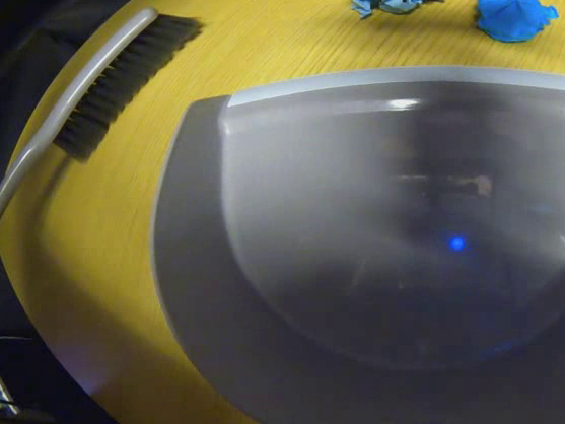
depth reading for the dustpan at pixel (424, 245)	12.6cm
